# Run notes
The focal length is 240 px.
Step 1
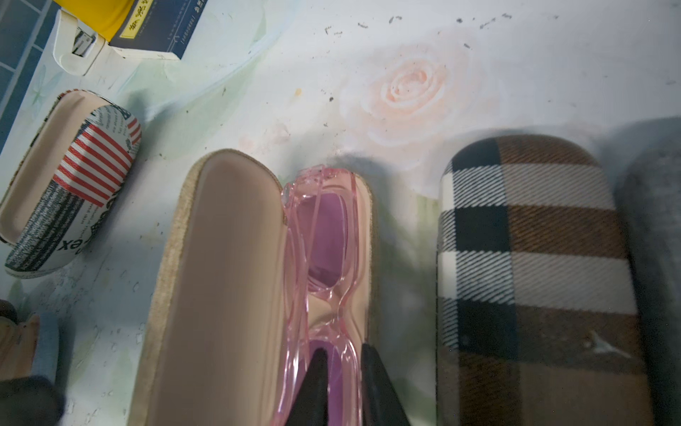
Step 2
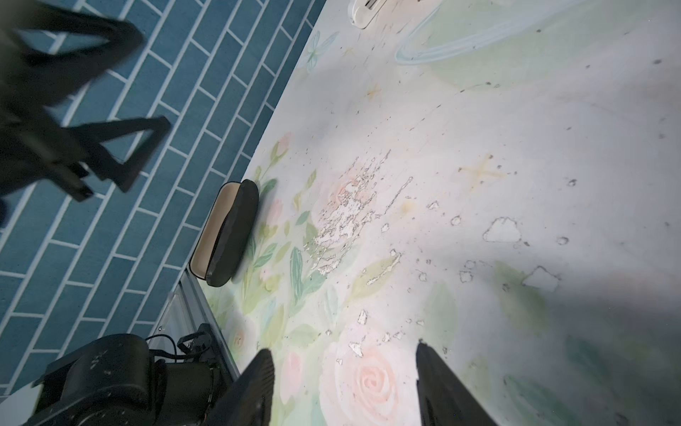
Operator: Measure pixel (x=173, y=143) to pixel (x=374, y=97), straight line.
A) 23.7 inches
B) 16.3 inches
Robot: B
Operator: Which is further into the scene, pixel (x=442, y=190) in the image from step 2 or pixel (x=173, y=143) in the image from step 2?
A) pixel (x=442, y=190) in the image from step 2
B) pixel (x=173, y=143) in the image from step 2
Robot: B
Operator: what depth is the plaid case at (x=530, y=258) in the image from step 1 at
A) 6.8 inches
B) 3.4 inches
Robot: B
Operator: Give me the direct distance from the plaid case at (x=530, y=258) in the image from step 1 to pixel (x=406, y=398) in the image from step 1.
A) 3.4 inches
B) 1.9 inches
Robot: A
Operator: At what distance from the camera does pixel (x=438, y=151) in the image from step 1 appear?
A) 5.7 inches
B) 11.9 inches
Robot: A
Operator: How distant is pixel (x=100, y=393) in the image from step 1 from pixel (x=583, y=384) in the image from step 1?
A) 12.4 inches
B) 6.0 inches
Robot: A
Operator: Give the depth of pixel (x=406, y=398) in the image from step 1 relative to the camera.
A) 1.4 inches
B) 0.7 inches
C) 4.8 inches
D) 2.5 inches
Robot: C
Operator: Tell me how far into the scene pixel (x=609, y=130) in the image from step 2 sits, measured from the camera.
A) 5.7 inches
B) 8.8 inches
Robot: A
